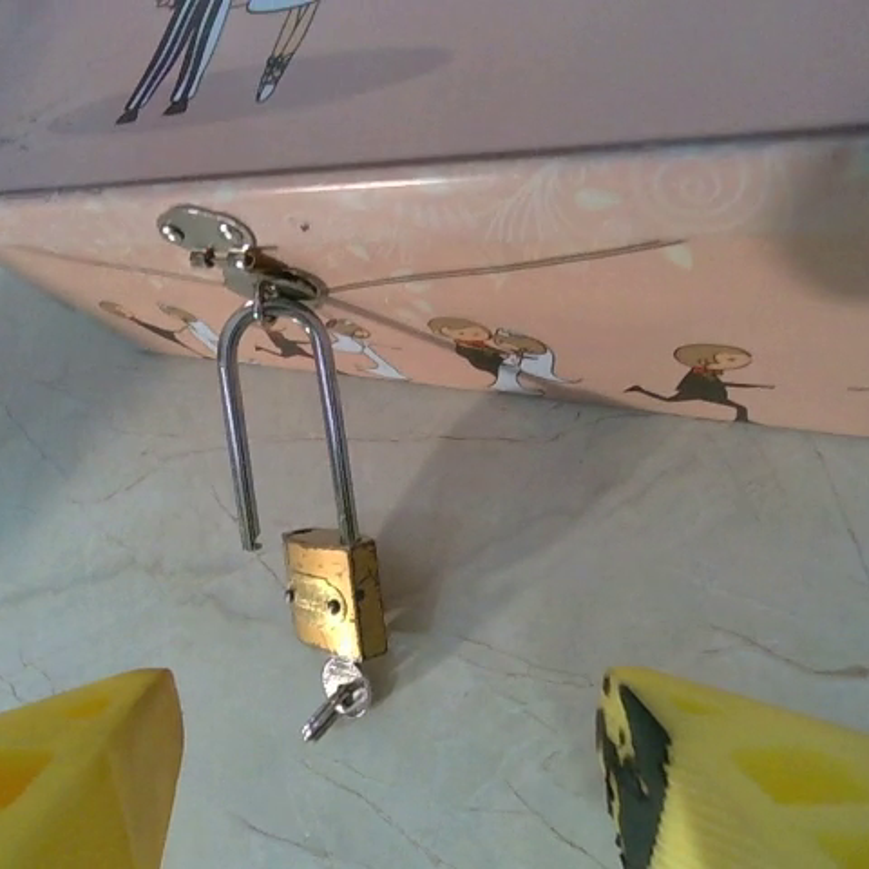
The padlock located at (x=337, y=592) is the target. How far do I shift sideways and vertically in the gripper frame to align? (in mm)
10 mm left / 26 mm down
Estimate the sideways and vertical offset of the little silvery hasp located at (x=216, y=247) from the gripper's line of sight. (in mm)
33 mm left / 45 mm up
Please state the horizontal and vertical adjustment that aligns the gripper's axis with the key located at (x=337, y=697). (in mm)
11 mm left / 55 mm down
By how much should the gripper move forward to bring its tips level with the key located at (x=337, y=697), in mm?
54 mm
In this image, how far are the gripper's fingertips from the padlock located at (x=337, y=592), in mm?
62 mm
